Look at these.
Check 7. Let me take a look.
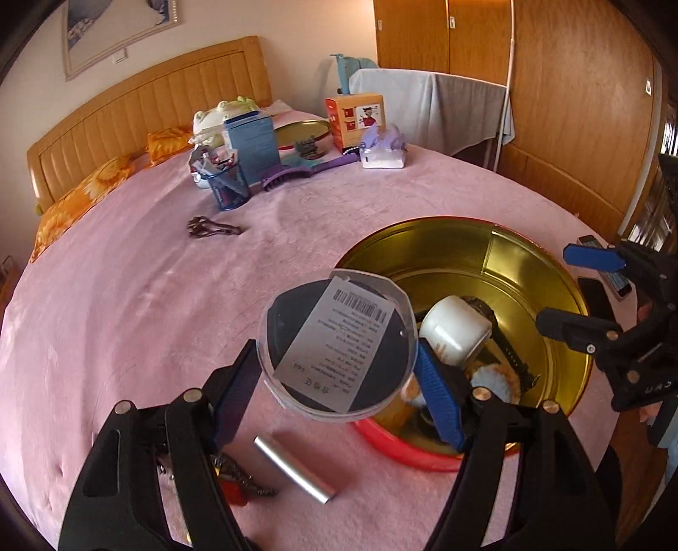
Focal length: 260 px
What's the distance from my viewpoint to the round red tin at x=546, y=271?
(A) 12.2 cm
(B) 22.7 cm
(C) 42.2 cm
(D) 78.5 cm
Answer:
B
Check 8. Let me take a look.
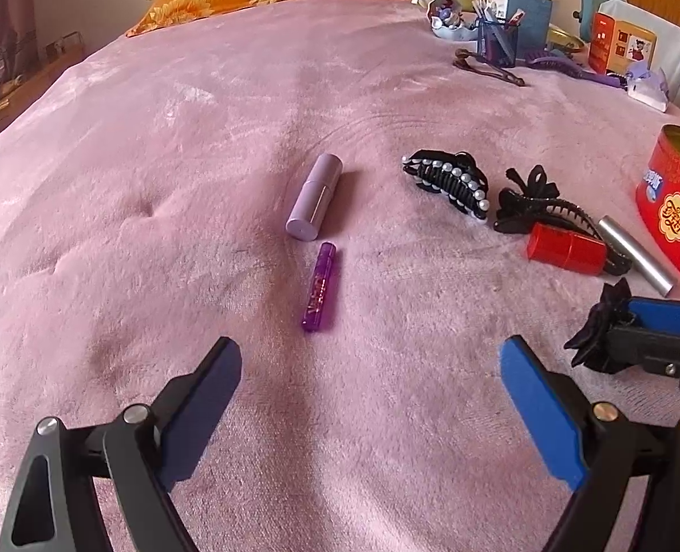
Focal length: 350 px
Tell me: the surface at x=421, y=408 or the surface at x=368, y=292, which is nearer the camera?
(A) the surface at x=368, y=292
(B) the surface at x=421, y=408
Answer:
B
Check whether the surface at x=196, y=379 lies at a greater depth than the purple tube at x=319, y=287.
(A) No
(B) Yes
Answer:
A
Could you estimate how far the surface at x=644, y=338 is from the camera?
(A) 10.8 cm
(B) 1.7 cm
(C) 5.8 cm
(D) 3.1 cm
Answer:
A
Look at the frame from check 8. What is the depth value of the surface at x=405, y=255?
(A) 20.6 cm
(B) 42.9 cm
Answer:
A
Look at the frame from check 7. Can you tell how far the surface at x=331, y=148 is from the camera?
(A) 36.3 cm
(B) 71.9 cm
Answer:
B
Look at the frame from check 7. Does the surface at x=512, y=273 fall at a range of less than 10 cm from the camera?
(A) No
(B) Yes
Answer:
A
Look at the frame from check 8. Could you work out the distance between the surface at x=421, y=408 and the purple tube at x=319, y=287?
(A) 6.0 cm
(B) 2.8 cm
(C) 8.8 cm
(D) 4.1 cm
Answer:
C
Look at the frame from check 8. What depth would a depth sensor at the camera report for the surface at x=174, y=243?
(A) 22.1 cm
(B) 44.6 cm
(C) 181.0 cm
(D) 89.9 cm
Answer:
A
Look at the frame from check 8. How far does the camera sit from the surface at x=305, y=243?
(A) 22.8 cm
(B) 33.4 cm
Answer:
A
